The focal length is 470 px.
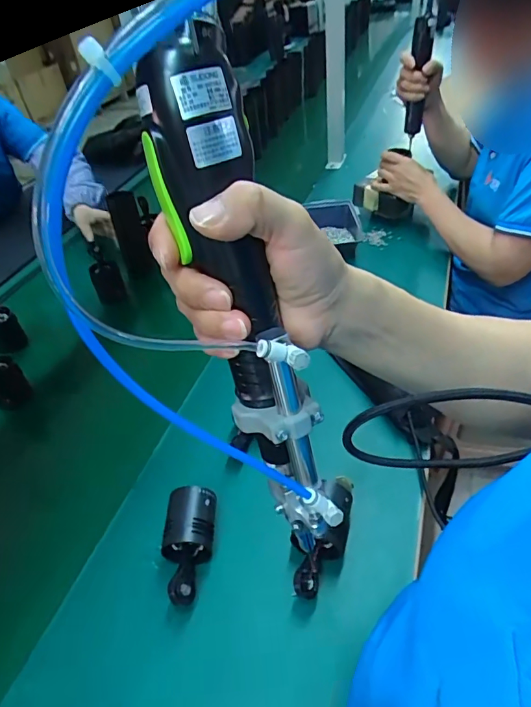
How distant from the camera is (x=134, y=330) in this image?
3.361 feet

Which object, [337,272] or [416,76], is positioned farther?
[416,76]

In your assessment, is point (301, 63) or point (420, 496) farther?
point (301, 63)

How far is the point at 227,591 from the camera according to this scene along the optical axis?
1.598 ft

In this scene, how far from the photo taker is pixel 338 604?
1.562ft

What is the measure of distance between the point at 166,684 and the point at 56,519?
381 mm

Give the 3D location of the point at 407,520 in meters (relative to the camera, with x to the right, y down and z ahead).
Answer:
(0.168, 0.197, 0.548)

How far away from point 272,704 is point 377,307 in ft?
1.24

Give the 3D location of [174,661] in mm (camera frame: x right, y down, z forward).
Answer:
(-86, 292, 441)

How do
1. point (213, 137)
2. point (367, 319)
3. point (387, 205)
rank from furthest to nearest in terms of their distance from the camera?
point (387, 205) → point (367, 319) → point (213, 137)

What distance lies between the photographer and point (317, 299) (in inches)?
9.49

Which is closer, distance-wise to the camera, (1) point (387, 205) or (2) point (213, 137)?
(2) point (213, 137)

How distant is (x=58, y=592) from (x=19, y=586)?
57 mm

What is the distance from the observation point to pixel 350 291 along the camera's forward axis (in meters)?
0.25

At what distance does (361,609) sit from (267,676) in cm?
11.1

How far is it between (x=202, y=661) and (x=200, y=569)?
0.09 m

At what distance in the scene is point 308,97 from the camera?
66.86 inches

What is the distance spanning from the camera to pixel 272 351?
0.21 meters

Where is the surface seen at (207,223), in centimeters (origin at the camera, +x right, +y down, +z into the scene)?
(-2.5, -5.5, 19.6)

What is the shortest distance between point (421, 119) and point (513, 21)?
0.713 ft

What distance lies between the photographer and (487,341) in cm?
30.2

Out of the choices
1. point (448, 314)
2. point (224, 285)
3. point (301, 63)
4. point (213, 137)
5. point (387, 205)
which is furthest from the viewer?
point (301, 63)

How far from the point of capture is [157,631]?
46.6 centimetres
